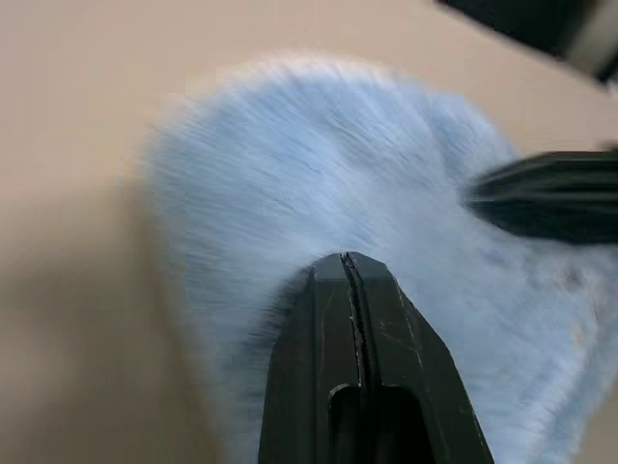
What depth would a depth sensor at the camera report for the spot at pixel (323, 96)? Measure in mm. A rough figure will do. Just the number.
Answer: 116
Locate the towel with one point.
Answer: (319, 183)
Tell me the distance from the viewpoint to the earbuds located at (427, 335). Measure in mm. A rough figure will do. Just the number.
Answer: No earbuds in view
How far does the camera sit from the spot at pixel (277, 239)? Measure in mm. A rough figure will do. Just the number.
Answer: 93
